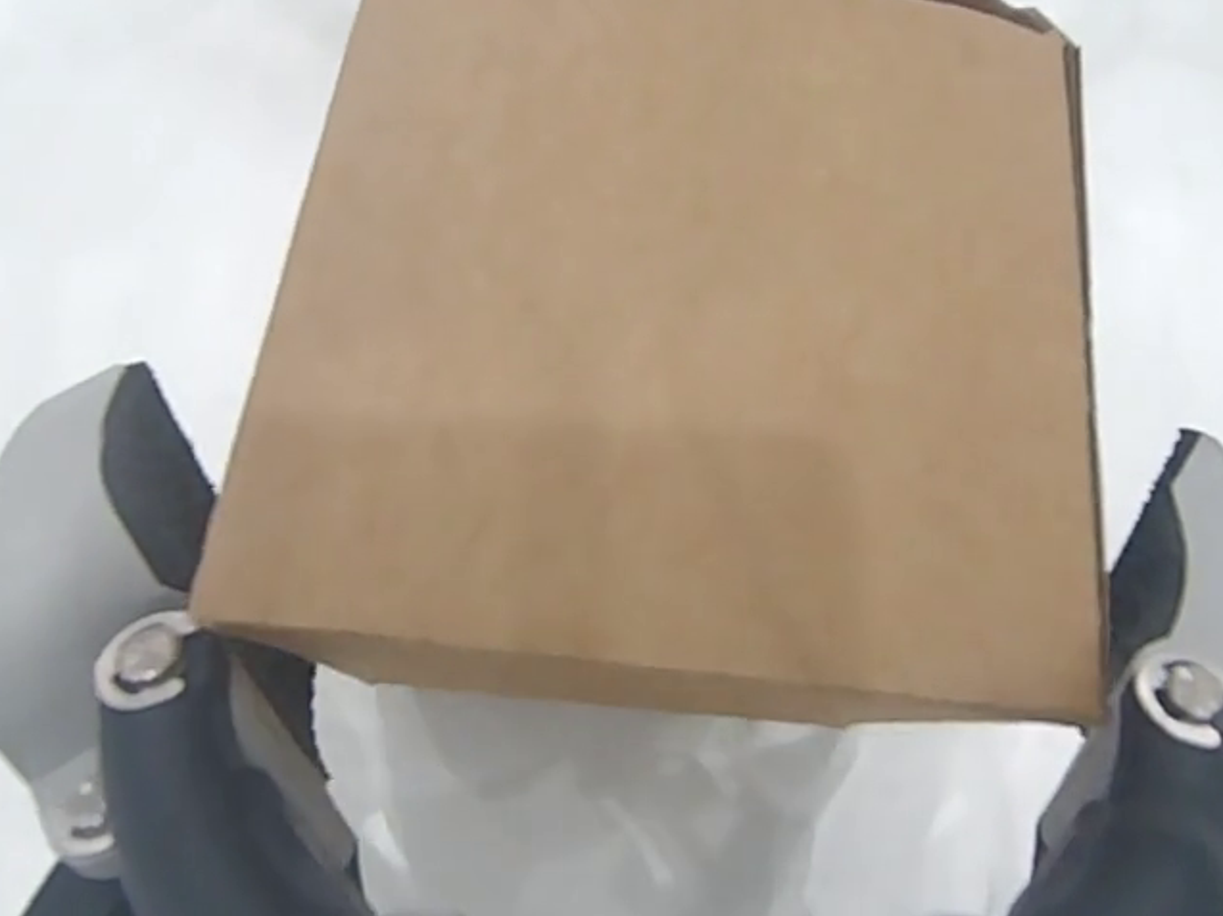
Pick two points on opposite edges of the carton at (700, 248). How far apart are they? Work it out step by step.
Real size ~ 8.3 cm
Edges: (301, 211), (1088, 284)
Apparent size = sqrt((1088 - 301)**2 + (284 - 211)**2) = 790 px
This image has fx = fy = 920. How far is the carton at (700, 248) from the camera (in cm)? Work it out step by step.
Distance from the camera = focal length * real size / apparent size = 920 * 8.3 / 790 = 9.7 cm
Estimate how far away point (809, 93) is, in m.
0.101
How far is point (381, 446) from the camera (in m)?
0.084
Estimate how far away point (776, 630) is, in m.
0.081
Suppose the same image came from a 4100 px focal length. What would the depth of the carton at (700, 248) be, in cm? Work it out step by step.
Distance from the camera = focal length * real size / apparent size = 4100 * 8.3 / 790 = 43.1 cm
